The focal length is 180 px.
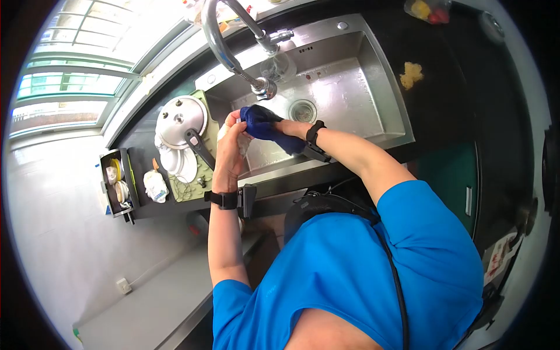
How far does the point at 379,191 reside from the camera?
0.762 ft

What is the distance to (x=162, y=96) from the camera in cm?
63.7

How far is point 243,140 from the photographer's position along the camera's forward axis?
1.257ft

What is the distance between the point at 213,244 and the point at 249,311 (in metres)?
0.166

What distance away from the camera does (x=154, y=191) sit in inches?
26.94

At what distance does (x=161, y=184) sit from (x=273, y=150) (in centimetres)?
55.5

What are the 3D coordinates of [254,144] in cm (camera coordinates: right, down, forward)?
(-12.8, -12.2, 77.3)

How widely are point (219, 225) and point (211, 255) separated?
73mm

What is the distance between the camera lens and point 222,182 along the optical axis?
0.338m

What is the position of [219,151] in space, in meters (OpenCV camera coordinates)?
(-0.126, -0.041, 0.334)

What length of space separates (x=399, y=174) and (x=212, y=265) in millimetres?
386

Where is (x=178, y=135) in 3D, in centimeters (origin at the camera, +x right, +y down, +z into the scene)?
(-42.0, -14.5, 61.7)

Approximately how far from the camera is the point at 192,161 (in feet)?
2.032

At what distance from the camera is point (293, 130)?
0.465 m

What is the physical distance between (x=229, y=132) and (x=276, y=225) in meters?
1.426

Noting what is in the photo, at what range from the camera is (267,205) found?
1.715 metres

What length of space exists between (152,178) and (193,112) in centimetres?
42.1

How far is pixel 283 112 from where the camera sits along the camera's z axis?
2.340 ft
